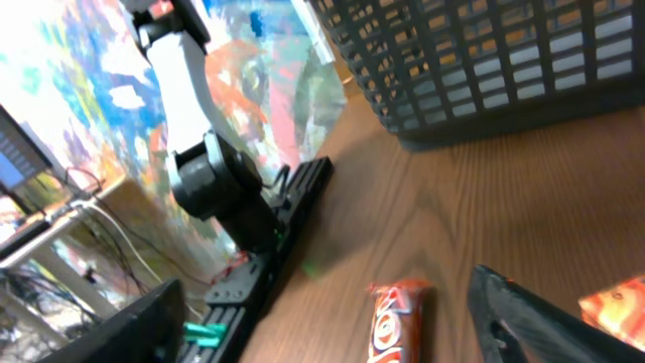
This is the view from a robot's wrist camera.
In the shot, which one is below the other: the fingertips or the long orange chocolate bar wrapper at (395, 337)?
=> the long orange chocolate bar wrapper at (395, 337)
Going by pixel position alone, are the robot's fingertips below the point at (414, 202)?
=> yes
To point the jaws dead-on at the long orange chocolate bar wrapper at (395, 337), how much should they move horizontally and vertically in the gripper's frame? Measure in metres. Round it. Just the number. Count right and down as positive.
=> 0.06, 0.14
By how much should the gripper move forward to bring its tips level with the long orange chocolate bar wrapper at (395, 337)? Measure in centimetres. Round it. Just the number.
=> 10
